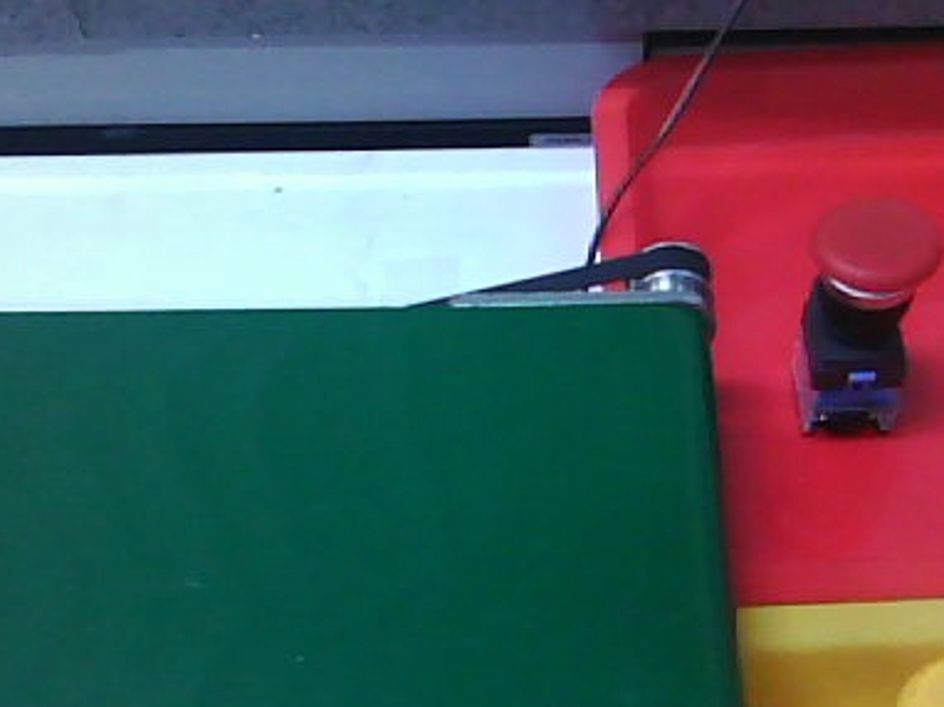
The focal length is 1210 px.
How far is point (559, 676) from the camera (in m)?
0.292
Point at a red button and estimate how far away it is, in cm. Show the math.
Pixel: (878, 245)
Edge pixels: (814, 245), (942, 245)
Size in the image = 942 - 814 = 128 px
Real size ≈ 3.6 cm
Distance = focal length * real size / size in the image = 1210 * 3.6 / 128 = 34.0 cm
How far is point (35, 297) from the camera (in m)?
0.481
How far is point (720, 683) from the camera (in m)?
0.289
